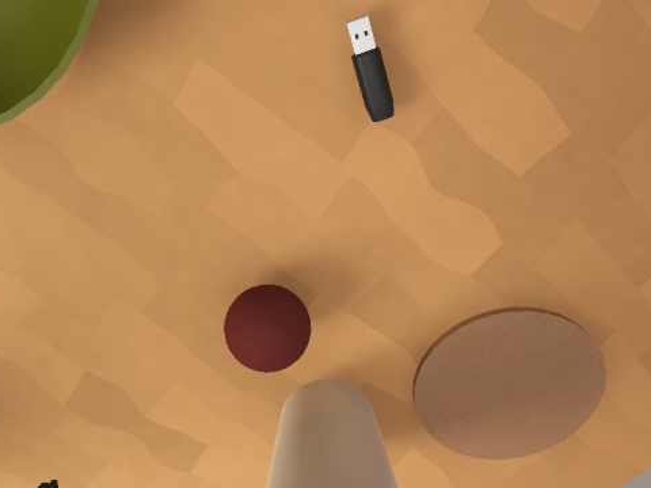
Along the camera's viewing axis, the ball at pixel [267, 328] is 20.9 cm out.
Of the plug at pixel [370, 71] and the point at [90, 258], the one nearer the lens is the plug at pixel [370, 71].
The camera's distance to the point at [480, 148] comes out to 21.9 cm.
In this image, the depth of the point at [648, 153] is roughly 22.3 cm.
The point at [536, 61] lies at a distance from the coaster at pixel [509, 382] of about 15.6 cm.
In this image, the depth of the coaster at pixel [509, 382] is roughly 26.6 cm.
